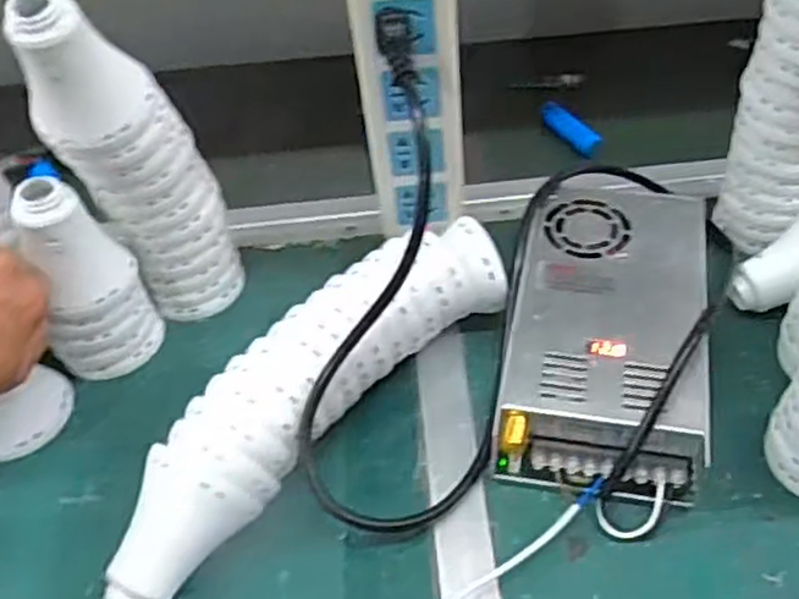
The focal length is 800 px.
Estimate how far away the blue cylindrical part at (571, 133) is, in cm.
67.0
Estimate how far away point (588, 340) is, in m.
0.480
